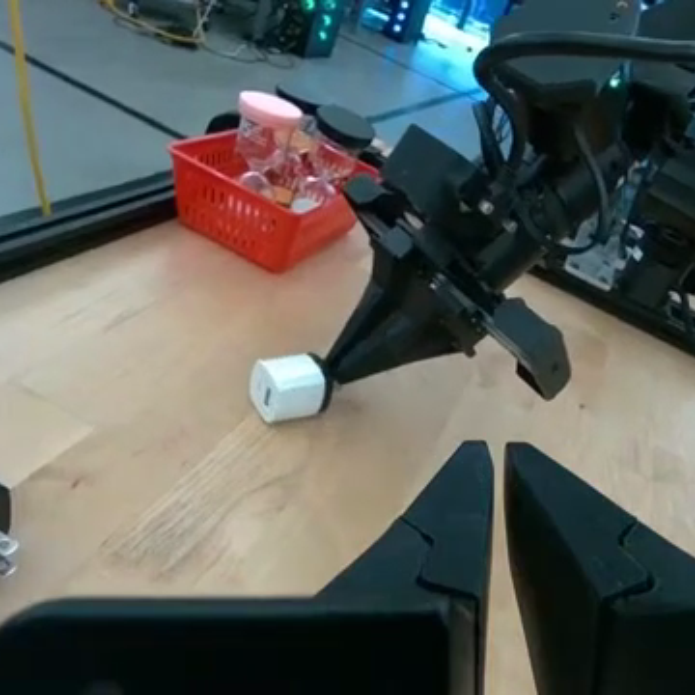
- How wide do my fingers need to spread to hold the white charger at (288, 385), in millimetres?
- About 43 millimetres.
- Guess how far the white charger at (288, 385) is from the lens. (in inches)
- About 12.5 inches from the camera.
